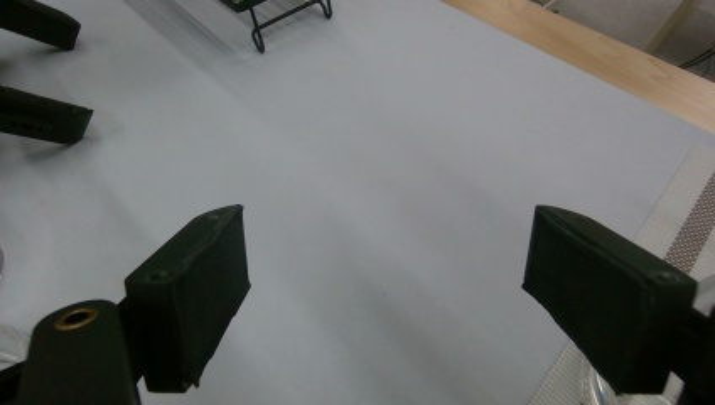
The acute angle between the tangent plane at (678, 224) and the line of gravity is 89°.
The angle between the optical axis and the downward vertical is 32°.
